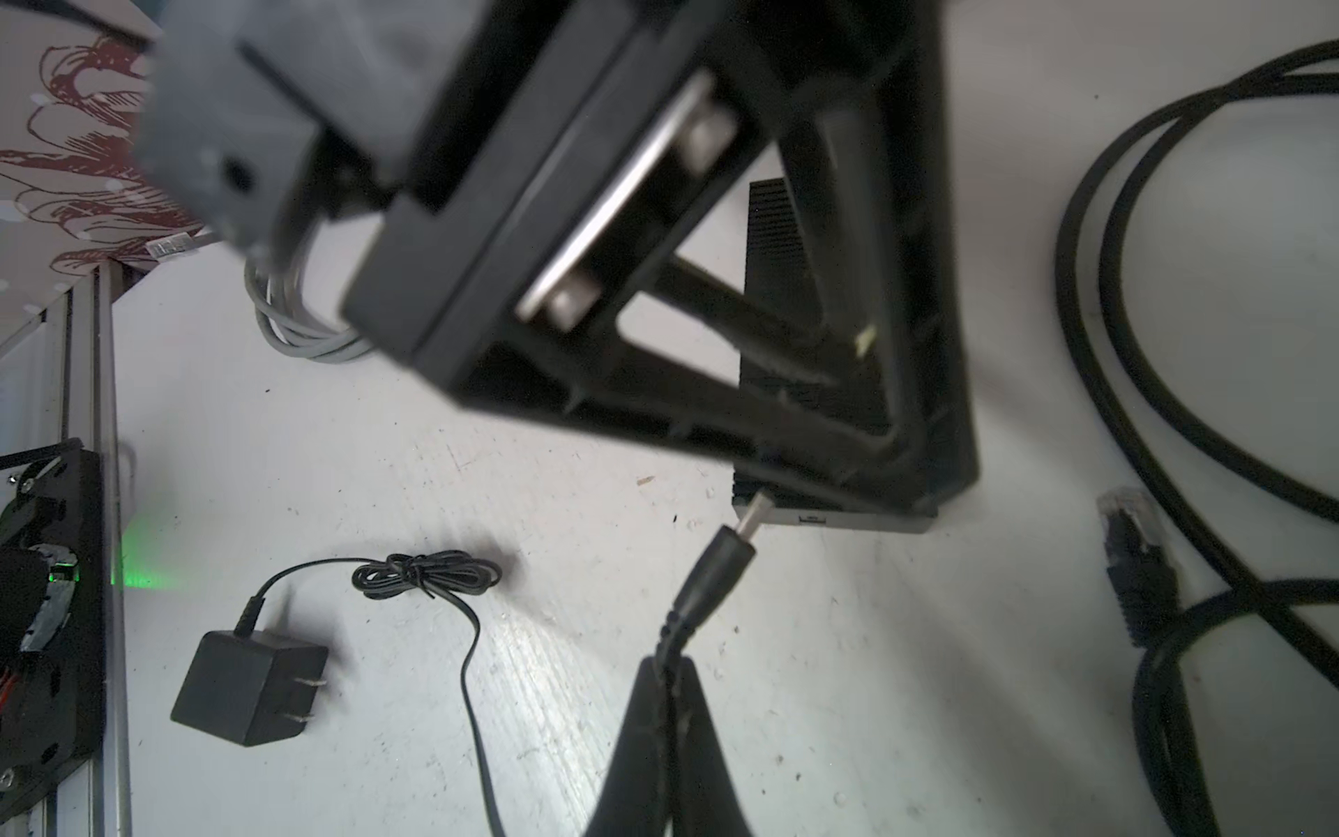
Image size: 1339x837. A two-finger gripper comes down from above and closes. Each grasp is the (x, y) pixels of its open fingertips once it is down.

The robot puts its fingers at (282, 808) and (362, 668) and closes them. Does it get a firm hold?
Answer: No

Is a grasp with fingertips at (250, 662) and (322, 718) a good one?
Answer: No

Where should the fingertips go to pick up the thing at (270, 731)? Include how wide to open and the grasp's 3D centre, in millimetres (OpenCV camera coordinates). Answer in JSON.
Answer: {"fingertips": [[209, 776], [328, 591]], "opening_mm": 85, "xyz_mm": [-186, 117, 219]}

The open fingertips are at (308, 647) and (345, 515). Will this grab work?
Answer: No

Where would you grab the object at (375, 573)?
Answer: [[418, 624], [436, 524]]

